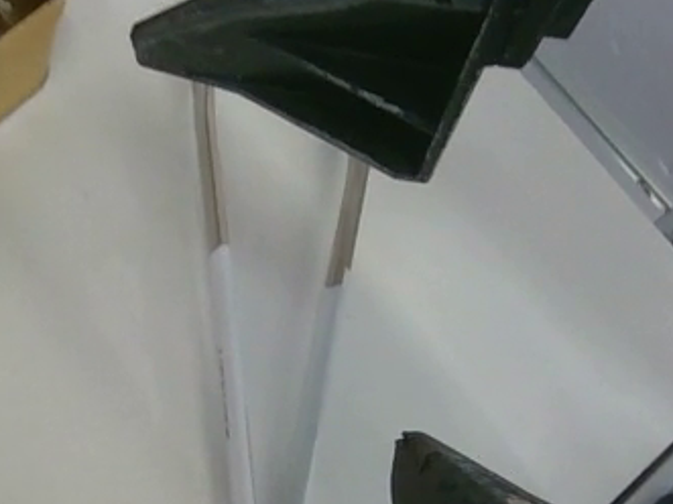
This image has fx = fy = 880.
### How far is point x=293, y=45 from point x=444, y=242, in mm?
268

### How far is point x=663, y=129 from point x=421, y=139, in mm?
433

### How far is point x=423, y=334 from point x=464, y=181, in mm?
100

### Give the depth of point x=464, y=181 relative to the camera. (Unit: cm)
49.5

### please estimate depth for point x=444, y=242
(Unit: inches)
18.4

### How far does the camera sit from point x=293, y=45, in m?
0.210

